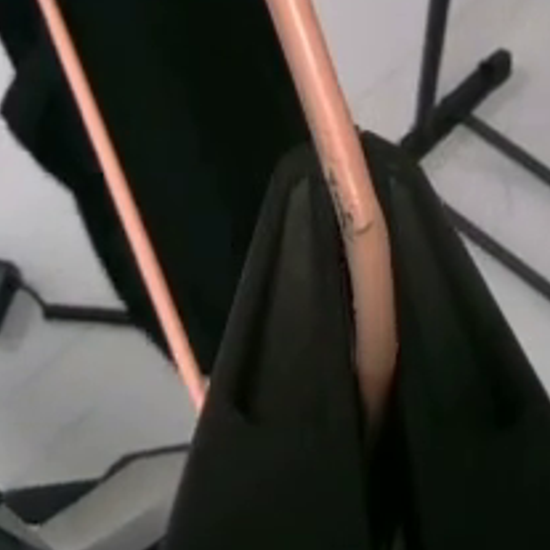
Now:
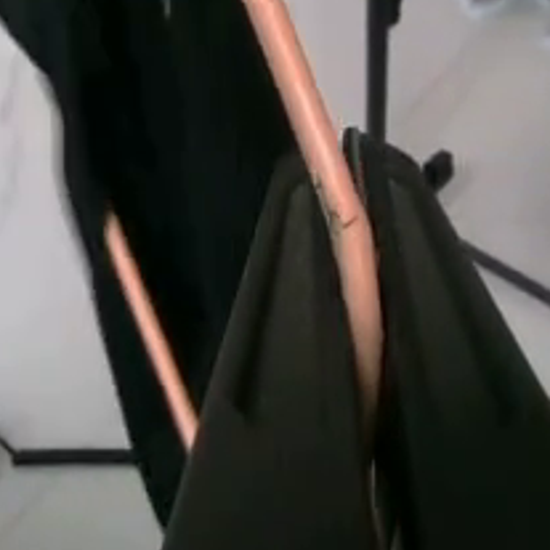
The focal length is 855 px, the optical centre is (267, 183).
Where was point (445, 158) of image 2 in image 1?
[503, 56]
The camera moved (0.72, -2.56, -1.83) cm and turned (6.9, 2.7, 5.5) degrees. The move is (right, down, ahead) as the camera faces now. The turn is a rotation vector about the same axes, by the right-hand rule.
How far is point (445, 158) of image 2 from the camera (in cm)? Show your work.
Same point in image 1: (503, 56)
Lens distortion: small
Corrected for the turn = (503, 56) rotated by (-6.9, -2.7, -5.5) degrees = (450, 141)
Parallax in y = 141 - 158 = -17 px
Pixels from centre = 141 - 183 = -42 px
Depth = (focal length × move down - pixels from centre × move ahead) / parallax = (855 × (-2.56) - (-42) × (-1.83)) / (-17) = (-2188.8 - 76.86) / (-17) = -2265.66 / (-17) = 133.3 cm
